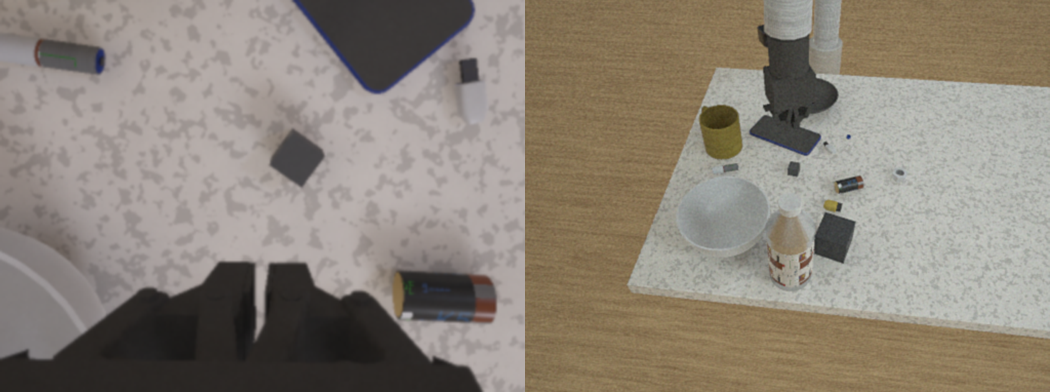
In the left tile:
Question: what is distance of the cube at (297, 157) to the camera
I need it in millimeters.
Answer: It's roughly 235 millimeters from the lens.

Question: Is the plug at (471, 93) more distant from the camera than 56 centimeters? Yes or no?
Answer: No

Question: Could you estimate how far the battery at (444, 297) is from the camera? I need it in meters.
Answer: Somewhere near 0.247 meters.

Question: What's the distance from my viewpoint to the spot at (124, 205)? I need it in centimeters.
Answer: 26.8 centimeters, roughly.

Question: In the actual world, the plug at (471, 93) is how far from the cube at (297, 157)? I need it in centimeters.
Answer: It comes to 9.6 centimeters.

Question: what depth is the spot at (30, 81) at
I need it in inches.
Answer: I'd say 9.9 inches.

